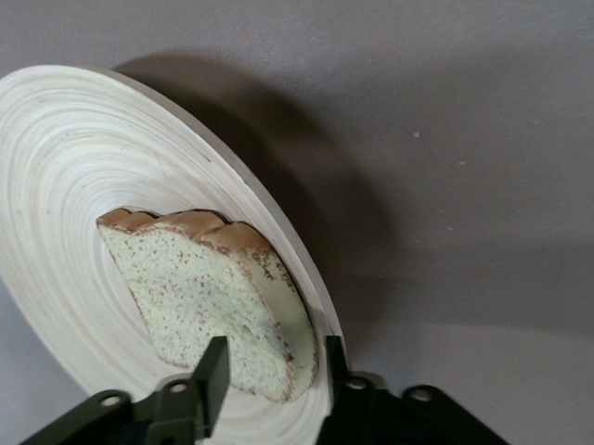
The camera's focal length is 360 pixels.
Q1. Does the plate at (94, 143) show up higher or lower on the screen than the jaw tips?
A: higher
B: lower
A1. A: higher

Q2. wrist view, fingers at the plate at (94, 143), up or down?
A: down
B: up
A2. B: up

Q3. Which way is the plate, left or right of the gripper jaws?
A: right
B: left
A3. B: left

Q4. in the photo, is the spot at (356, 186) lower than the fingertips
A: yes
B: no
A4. B: no

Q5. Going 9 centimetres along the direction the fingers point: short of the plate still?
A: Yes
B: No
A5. B: No

